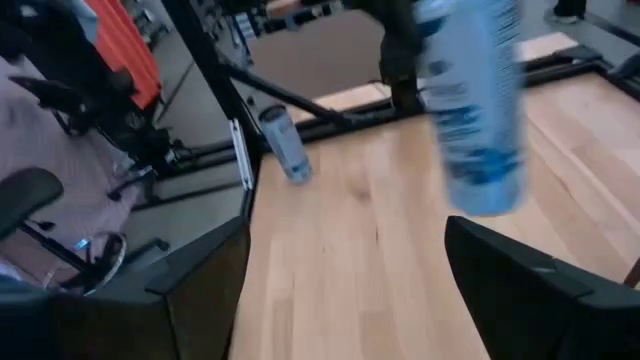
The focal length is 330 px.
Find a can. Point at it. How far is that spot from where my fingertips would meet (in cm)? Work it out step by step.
Where the fingertips would meet: pixel (349, 234), depth: about 10.9 cm
Can: pixel (278, 129), depth: about 57.1 cm
Forward = object depth - fingertip depth = 57.1 - 10.9 = 46.2 cm
Right of the fingertips: about -7.9 cm
Down from the fingertips: about -10.5 cm
Total distance = sqrt(forward^2 + right^2 + down^2) = sqrt(46.2^2 + (-7.9)^2 + (-10.5)^2) = 48.0 cm
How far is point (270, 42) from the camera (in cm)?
188.0
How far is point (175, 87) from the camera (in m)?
3.788
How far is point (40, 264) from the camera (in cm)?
170.3
